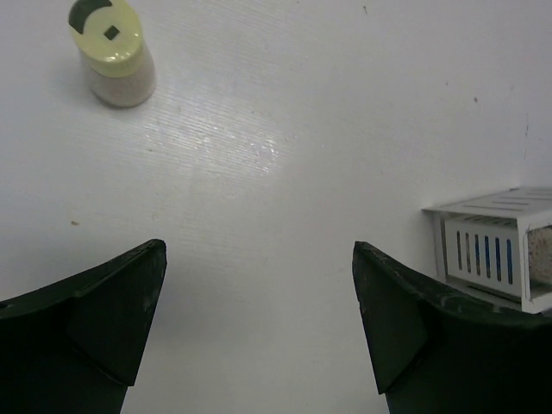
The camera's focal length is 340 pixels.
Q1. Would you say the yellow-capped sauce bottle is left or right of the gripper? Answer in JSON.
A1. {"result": "left"}

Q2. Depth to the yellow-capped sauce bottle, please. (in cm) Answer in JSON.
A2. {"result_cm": 23.2}

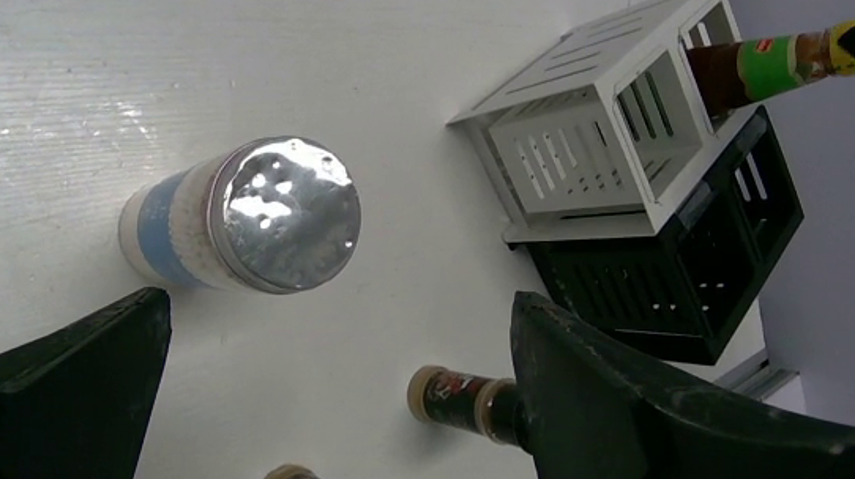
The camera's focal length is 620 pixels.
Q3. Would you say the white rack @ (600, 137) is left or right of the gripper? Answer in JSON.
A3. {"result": "right"}

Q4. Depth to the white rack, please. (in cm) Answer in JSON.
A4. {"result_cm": 38.7}

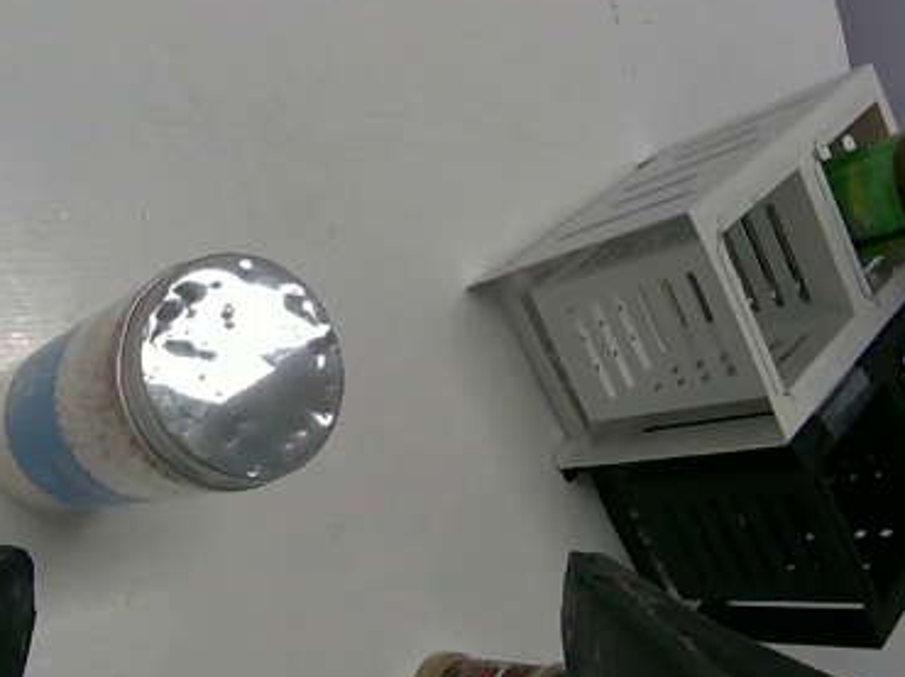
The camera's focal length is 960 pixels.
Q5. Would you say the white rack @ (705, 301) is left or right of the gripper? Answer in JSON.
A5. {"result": "right"}

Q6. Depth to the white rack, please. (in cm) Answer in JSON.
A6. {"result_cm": 39.9}

